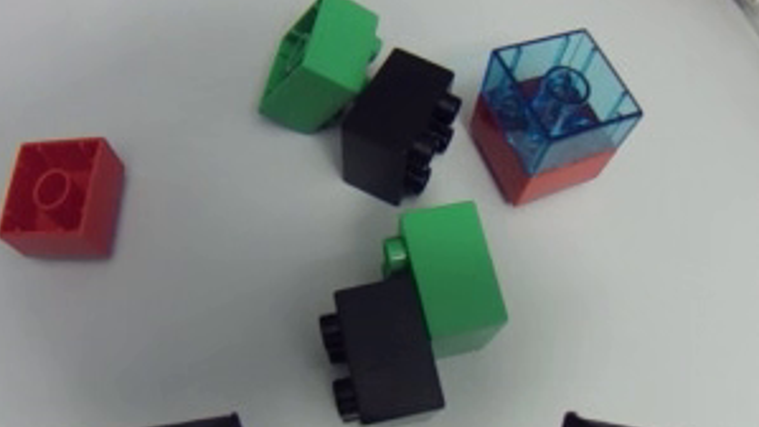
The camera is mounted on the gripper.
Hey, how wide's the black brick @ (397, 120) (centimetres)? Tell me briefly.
Width-wise, the black brick @ (397, 120) comes in at 2.7 cm.
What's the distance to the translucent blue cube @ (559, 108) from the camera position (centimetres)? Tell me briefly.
The translucent blue cube @ (559, 108) sits 14.4 cm from the camera.
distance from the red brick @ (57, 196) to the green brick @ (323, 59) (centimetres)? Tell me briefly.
Between the red brick @ (57, 196) and the green brick @ (323, 59), the distance is 9.1 cm.
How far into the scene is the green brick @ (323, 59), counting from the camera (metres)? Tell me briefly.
In camera coordinates, the green brick @ (323, 59) has a depth of 0.150 m.
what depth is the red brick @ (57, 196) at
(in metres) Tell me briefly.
The range from the camera to the red brick @ (57, 196) is 0.152 m.
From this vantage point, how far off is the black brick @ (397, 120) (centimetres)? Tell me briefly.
The range from the camera to the black brick @ (397, 120) is 14.7 cm.
